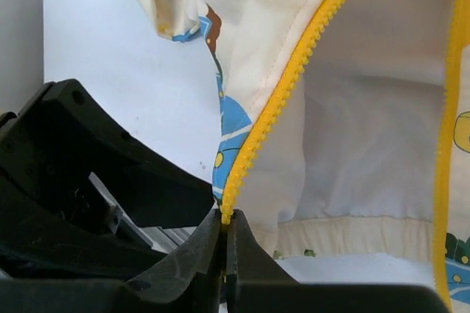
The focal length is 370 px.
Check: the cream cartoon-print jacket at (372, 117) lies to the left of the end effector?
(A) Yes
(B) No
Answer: B
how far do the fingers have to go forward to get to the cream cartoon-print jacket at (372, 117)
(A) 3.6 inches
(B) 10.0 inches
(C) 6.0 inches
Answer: A
